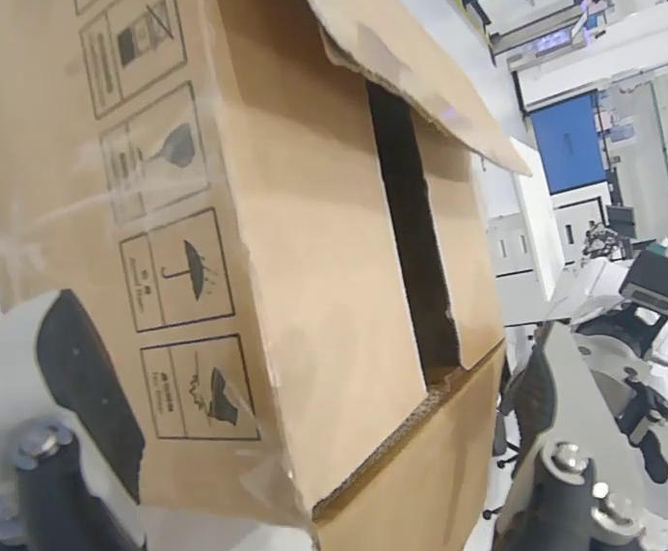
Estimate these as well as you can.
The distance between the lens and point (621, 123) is 5884 mm.
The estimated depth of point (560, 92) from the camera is 5476 mm.
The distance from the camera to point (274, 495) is 137 mm.
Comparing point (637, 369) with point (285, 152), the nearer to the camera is point (285, 152).
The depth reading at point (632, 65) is 4891 mm.
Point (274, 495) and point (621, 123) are 7054 mm apart.
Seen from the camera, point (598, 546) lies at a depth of 76 mm.
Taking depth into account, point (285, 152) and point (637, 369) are 362 mm apart.
